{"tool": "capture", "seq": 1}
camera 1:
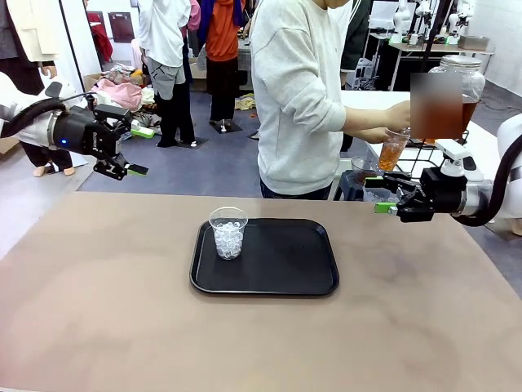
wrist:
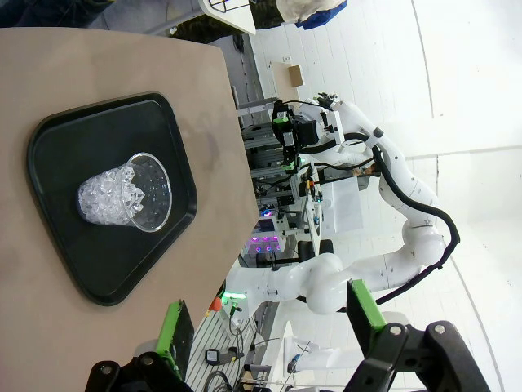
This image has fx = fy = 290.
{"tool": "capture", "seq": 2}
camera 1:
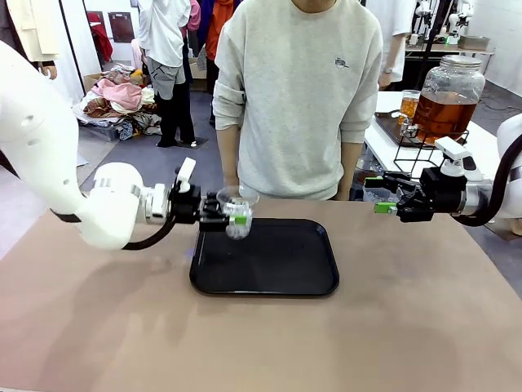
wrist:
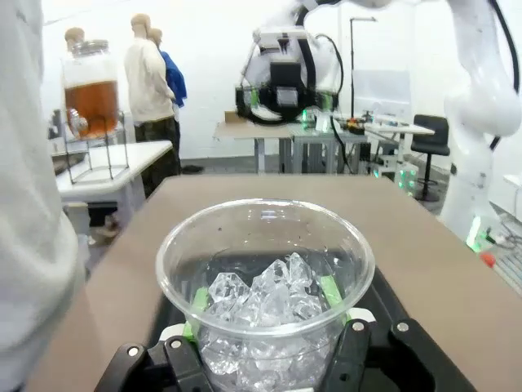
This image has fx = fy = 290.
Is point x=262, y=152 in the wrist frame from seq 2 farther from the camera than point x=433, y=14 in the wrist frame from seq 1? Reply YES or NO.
NO
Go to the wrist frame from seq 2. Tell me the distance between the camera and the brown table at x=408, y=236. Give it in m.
0.466
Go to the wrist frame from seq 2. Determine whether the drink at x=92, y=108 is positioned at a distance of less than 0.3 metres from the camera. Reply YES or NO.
NO
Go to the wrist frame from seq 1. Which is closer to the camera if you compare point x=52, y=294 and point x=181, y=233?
point x=52, y=294
